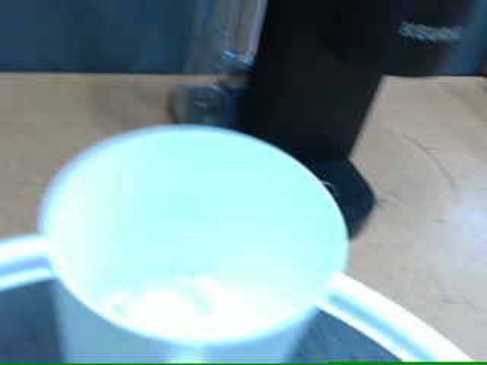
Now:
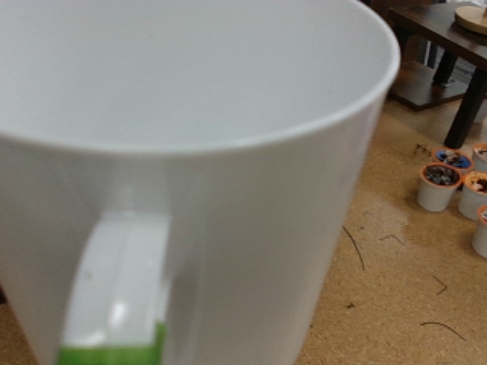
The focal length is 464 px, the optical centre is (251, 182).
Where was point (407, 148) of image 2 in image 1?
out of view
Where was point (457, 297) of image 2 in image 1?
out of view
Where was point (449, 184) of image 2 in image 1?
out of view
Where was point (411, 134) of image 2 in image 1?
out of view
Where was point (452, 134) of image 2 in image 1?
out of view
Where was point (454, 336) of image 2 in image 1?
out of view
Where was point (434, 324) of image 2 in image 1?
out of view
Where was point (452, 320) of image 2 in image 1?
out of view
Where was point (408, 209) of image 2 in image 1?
out of view
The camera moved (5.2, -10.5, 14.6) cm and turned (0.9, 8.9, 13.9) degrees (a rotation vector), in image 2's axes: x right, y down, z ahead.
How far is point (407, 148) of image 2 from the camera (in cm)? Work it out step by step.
Same point in image 1: out of view, so can't triangulate
Estimated depth ≈ 69.7 cm
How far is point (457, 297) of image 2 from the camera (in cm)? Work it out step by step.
Same point in image 1: out of view, so can't triangulate
Estimated depth ≈ 46.0 cm
